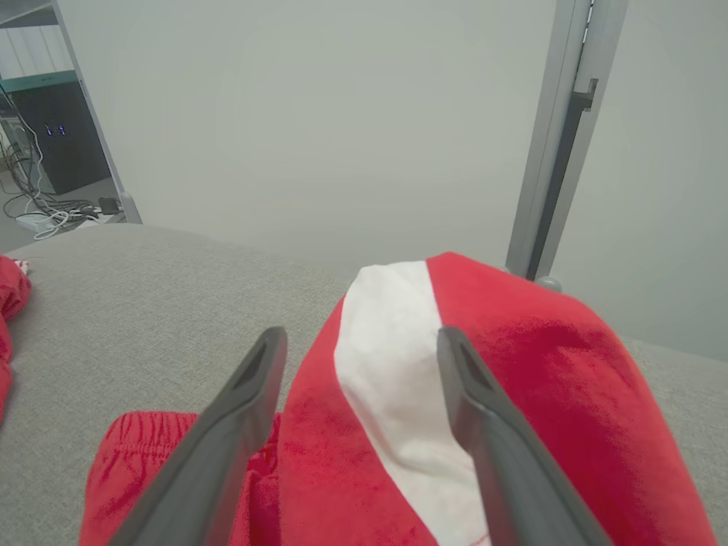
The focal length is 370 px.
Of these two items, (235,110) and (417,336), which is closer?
(417,336)

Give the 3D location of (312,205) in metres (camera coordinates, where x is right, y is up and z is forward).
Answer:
(-0.100, 0.131, 0.734)

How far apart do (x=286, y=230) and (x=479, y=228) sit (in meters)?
0.40

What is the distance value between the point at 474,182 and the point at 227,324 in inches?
17.15

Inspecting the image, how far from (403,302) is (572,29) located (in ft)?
1.60

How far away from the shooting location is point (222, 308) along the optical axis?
0.968 ft

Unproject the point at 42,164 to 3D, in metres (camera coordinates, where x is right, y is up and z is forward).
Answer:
(-1.356, 0.458, 1.544)

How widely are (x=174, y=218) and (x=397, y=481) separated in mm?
1003

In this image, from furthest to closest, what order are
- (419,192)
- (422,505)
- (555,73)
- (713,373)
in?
(419,192), (555,73), (713,373), (422,505)

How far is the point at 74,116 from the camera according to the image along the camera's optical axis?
167.3 cm

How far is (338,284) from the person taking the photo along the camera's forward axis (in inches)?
13.38

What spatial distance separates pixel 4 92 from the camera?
1.36 m

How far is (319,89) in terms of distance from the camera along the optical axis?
621 millimetres

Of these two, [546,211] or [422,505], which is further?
[546,211]

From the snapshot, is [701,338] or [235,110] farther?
[235,110]

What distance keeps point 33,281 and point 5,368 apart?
6.31 inches

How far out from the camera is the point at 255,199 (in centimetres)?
79.5

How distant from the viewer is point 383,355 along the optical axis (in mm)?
117

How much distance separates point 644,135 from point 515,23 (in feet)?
0.67

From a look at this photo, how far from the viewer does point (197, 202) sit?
2.911 ft

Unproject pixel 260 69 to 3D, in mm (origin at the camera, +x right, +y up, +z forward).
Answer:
(-177, 345, 654)

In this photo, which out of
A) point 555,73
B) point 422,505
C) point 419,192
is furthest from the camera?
point 419,192

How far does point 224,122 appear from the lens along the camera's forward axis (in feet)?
2.44
